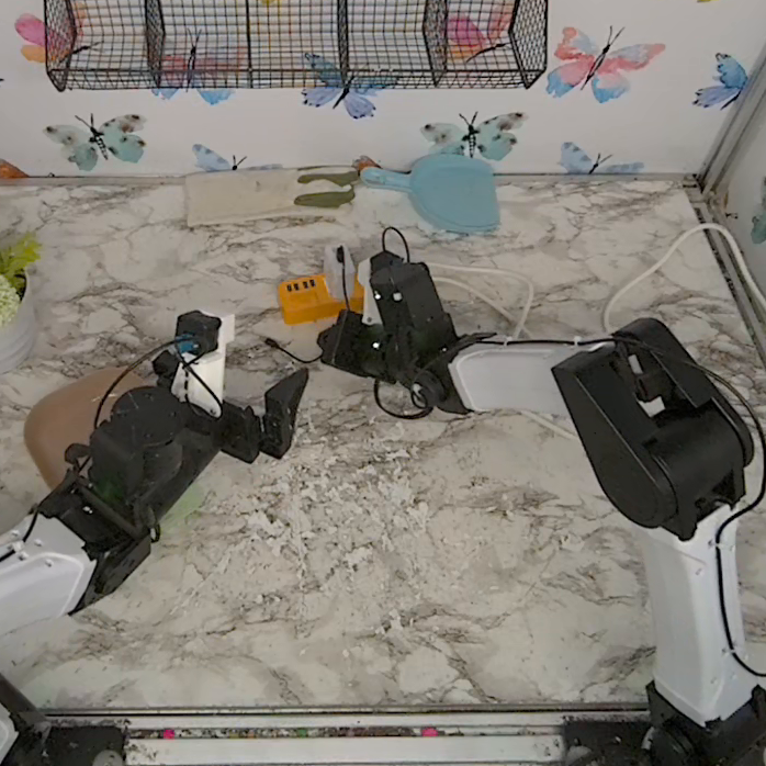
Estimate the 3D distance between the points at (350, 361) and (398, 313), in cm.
11.7
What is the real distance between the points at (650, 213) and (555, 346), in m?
0.636
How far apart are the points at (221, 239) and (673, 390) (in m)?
0.678
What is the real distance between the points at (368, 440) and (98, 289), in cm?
41.2
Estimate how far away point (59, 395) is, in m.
0.932
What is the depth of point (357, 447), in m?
0.964
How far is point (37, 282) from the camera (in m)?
1.118
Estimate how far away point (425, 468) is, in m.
0.945
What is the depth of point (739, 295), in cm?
112.9
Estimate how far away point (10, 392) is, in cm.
101.1
